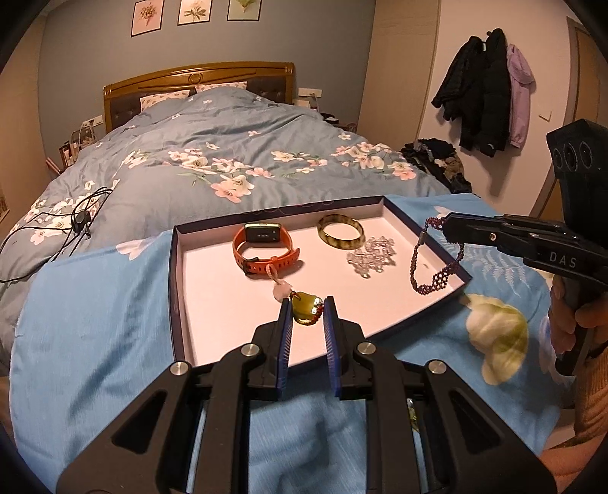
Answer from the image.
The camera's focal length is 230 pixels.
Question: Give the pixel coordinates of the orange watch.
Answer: (266, 247)

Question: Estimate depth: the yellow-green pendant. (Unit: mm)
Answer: 123 mm

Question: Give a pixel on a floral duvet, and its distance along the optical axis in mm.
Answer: (228, 152), 784 mm

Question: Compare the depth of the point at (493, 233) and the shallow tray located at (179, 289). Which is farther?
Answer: the shallow tray located at (179, 289)

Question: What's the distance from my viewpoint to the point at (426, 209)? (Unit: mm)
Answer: 389 mm

